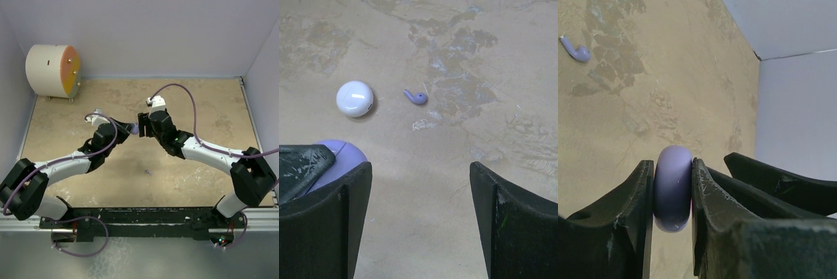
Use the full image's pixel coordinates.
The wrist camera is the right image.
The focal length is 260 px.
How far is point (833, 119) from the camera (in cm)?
68.7
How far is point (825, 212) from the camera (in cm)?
20.1
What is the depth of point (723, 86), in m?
0.570
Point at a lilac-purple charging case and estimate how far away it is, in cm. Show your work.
Position in the image: (673, 189)
Opposite edges: (671, 232), (673, 145)
Size in pixels = √((673 - 671)² + (232 - 145)²) = 87 px
True size ≈ 4.6 cm
Distance = focal length · true size / size in pixels = 260 · 4.6 / 87 = 13.7 cm
